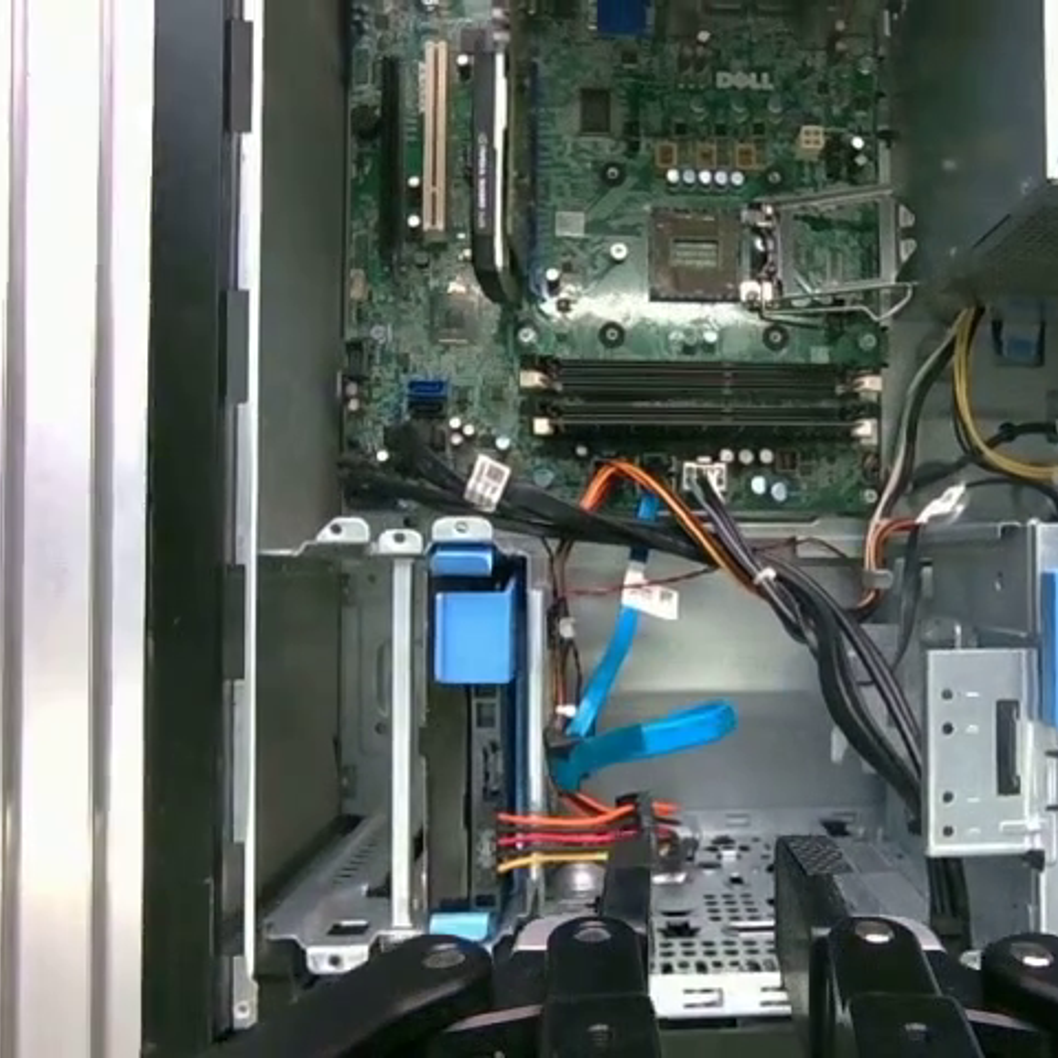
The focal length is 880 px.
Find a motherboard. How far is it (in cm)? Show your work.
Pixel: (627, 210)
Edges: (349, 257), (898, 257)
Span in the image = 898 - 349 = 549 px
True span ~ 24.5 cm
Distance = focal length * true span / span in the image = 880 * 24.5 / 549 = 39.3 cm
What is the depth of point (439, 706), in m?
0.257
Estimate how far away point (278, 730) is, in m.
0.312
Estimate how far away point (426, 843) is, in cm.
25.6
